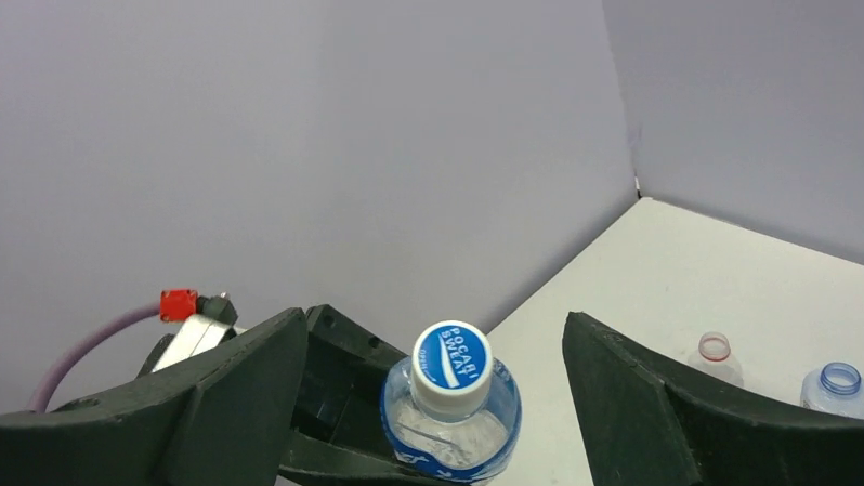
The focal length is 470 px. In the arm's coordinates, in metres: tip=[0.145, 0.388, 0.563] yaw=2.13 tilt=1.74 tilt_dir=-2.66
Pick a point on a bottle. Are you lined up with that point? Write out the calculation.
Bottle: at (450, 405)
Spot straight below the gripper: (465, 369)
Gap right in the picture ≈ -0.010 m
Gap up in the picture ≈ -0.006 m
Picture right, in the arm's axes = (cos(yaw), sin(yaw)) = (cos(2.13), sin(2.13)) = (-0.531, 0.848)
Picture up, in the arm's axes = (-sin(yaw), cos(yaw)) = (-0.848, -0.531)
Move = gap right × picture right + gap up × picture up = -0.010 × (-0.531, 0.848) + (-0.006) × (-0.848, -0.531) = (0.010, -0.005) m
Goal = tip + move = (0.145, 0.388) + (0.010, -0.005) = (0.155, 0.383) m
Distance to move = √(0.010² + (-0.005)²) = 0.011 m
Lined up (within 0.02 m)? 0.011 < 0.02, so yes
